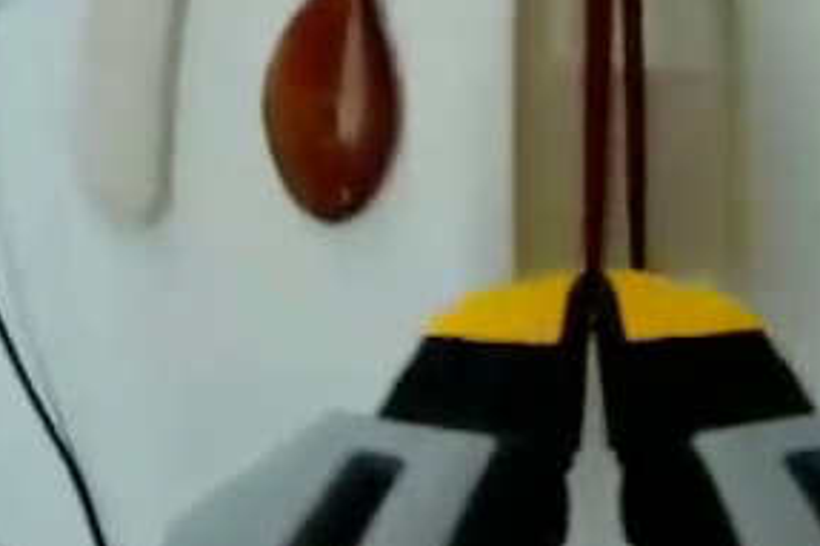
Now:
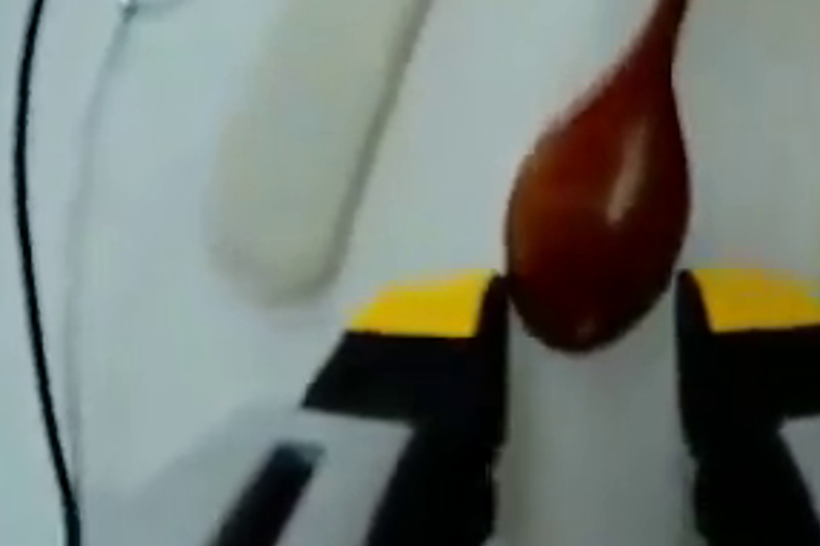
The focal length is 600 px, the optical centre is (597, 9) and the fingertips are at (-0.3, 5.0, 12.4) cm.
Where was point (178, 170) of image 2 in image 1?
[49, 135]
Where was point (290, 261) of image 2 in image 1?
[131, 185]
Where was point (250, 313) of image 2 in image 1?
[125, 241]
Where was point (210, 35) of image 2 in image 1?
[46, 12]
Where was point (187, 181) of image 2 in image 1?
[57, 143]
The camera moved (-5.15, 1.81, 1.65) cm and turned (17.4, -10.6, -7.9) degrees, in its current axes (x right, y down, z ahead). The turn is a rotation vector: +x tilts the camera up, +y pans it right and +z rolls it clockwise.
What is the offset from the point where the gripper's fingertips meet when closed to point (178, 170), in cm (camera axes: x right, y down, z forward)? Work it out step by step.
In image 1: (49, 135)
Lens distortion: too large to triangulate
Depth ≈ 15.9 cm
Right of the camera ≈ -14.0 cm
Down from the camera ≈ 5.4 cm
Offset = (right, down, depth) − fingertips = (-14.0, 5.4, 15.9) − (-0.3, 5.0, 12.4) = (-13.7, 0.4, 3.5) cm
Between the fingers? no
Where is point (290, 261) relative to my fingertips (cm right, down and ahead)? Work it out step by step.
In image 1: (131, 185)
Lens distortion: too large to triangulate
Depth ≈ 13.7 cm
Right of the camera ≈ -8.4 cm
Down from the camera ≈ 6.9 cm
Offset = (right, down, depth) − fingertips = (-8.4, 6.9, 13.7) − (-0.3, 5.0, 12.4) = (-8.1, 1.9, 1.3) cm
Between the fingers? no
